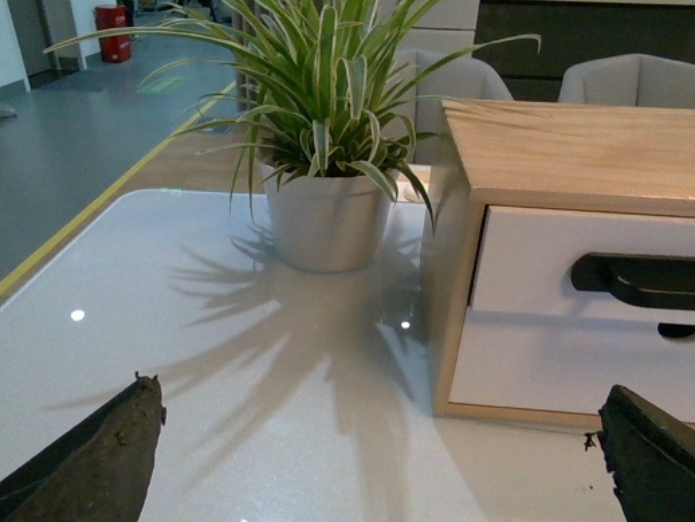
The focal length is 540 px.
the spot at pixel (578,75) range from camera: 49.5 inches.
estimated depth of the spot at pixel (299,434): 17.1 inches.
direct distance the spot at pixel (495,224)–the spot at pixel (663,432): 10.7 inches.
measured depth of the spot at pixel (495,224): 13.6 inches.
